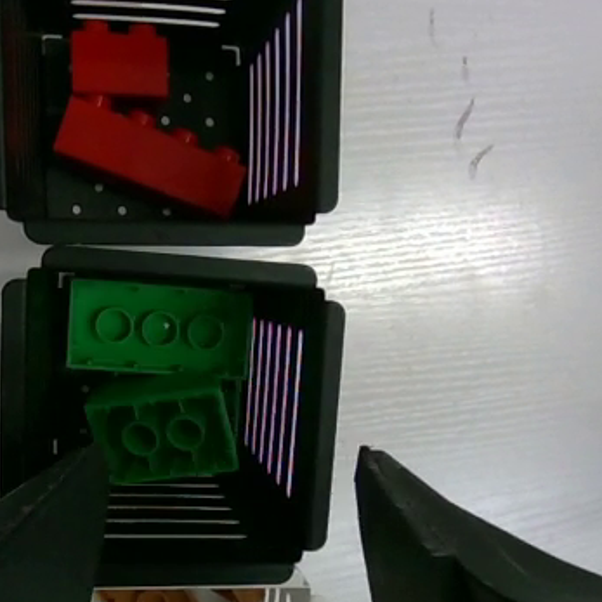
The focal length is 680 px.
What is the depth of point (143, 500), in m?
0.22
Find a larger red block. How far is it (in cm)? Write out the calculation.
Position in the image: (127, 148)
Edge pixels: (62, 118), (240, 188)
Apparent size = sqrt((240 - 62)^2 + (188 - 118)^2) = 191 px
Real size: about 6.4 cm
Depth = focal length * real size / apparent size = 680 * 6.4 / 191 = 22.8 cm
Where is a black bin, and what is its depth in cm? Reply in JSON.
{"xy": [250, 30], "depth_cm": 23.5}
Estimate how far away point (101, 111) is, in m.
0.23
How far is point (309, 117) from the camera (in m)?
0.18
